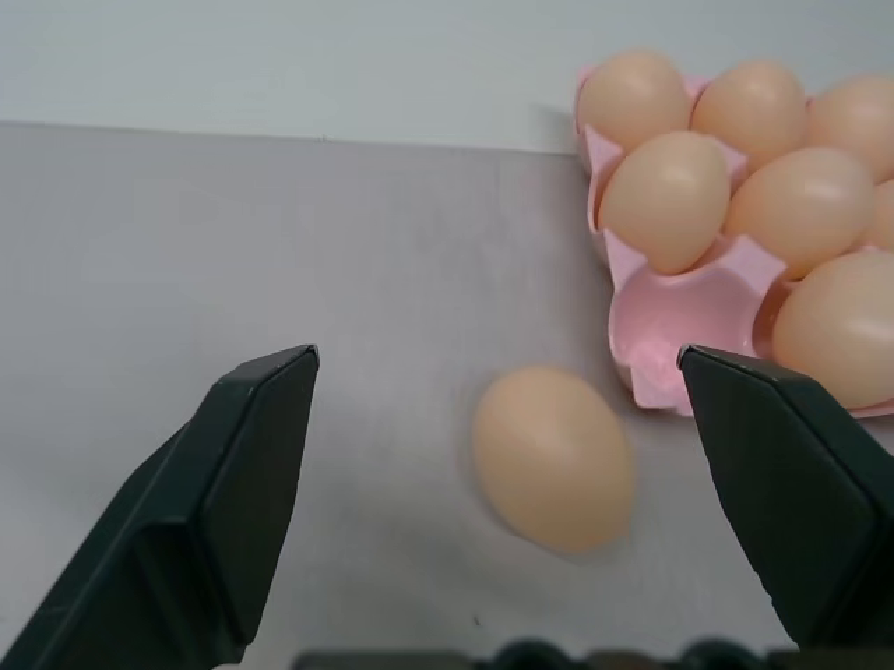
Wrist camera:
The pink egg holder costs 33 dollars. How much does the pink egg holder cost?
The pink egg holder costs 33 dollars.
The loose egg at pixel 552,458 is how far from the camera?
about 138 millimetres
how wide the loose egg at pixel 552,458 is?
about 44 millimetres
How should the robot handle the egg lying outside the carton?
It should grip the egg gently and lift it slowly, in case the shell is fragile.
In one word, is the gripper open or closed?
Open
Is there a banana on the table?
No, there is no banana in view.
